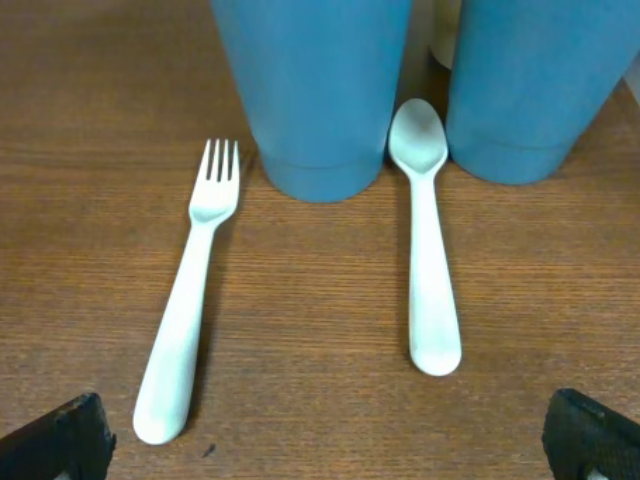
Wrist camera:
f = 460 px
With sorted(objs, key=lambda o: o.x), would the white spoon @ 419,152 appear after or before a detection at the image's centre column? After.
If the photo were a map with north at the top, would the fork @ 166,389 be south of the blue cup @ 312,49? Yes.
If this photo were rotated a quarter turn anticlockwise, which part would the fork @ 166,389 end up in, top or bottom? Bottom.
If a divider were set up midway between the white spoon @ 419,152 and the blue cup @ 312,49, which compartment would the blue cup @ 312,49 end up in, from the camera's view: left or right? Left.
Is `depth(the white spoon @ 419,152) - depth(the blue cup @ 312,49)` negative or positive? Positive.
